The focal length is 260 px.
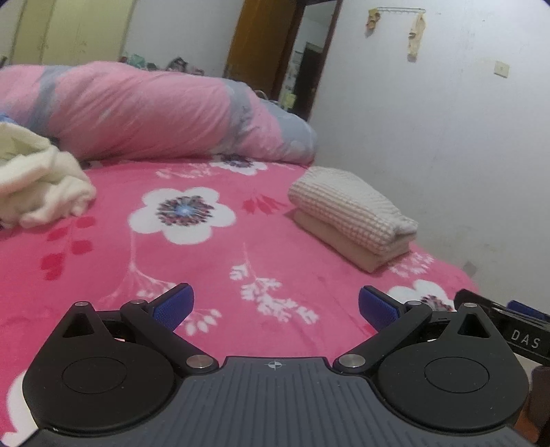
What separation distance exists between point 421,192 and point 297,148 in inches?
31.36

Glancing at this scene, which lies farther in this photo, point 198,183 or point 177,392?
point 198,183

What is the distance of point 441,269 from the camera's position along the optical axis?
605 mm

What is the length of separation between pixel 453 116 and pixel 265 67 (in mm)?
1786

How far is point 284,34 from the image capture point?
6.818 feet

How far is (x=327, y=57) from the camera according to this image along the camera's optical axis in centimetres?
175.9

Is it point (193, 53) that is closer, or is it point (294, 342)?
point (294, 342)

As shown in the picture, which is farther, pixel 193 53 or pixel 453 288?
pixel 193 53

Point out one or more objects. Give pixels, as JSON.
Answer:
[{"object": "unfolded cream fleece garment", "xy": [38, 186]}]

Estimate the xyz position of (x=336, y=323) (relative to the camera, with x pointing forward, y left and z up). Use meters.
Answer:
(0.386, -0.092, -0.148)

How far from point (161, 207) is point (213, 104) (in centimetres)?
40.1

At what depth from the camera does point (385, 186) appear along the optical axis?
152.4 cm

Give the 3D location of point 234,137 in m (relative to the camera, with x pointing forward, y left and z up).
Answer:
(0.893, 0.156, 0.336)

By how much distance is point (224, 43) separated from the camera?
1.91 m

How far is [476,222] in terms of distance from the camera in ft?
3.46

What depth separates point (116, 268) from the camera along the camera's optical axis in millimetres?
365

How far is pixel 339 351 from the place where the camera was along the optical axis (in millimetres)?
337

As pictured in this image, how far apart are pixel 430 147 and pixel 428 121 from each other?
15.6 centimetres
